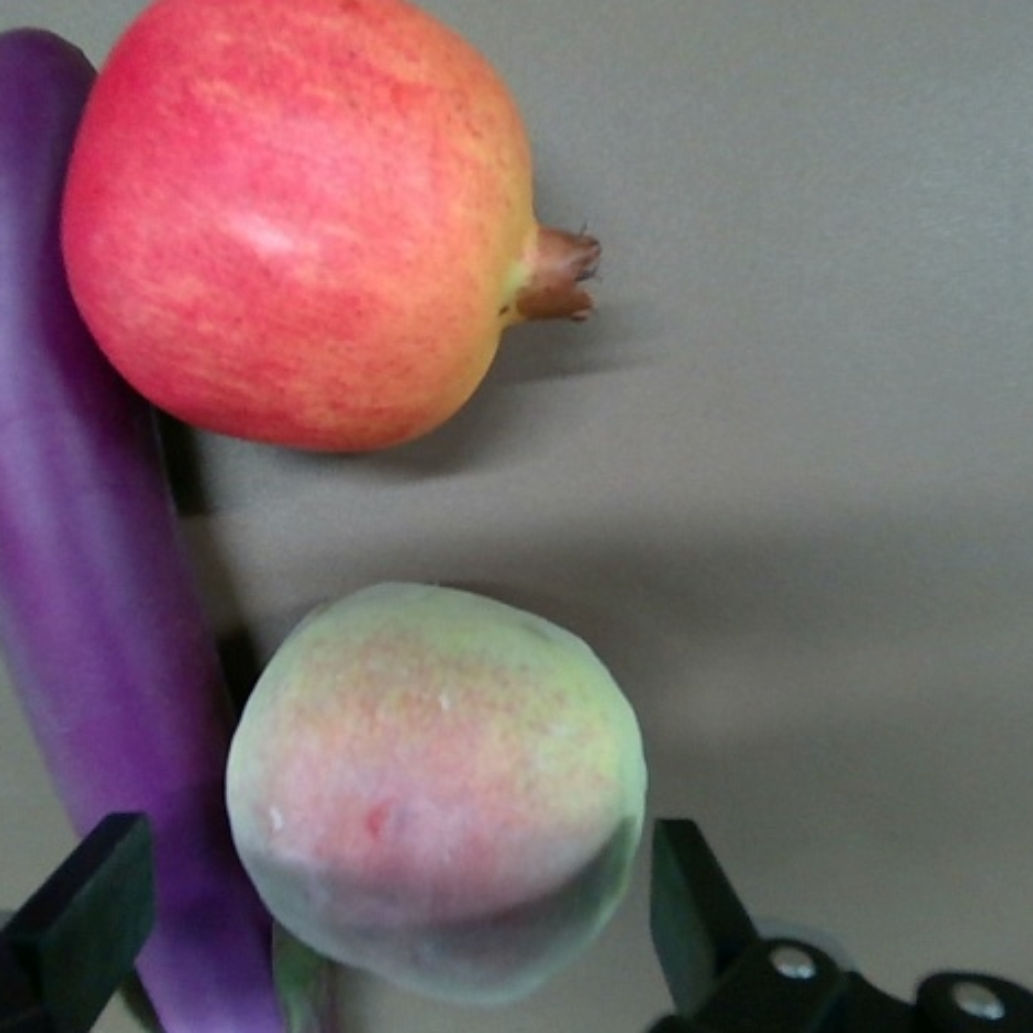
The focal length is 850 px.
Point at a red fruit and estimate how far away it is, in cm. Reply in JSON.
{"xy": [306, 240], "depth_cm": 11.6}
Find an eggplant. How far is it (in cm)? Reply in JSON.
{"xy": [47, 442], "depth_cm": 15.4}
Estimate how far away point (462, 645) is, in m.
0.145
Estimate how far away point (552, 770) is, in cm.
13.7
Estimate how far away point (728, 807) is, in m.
0.202
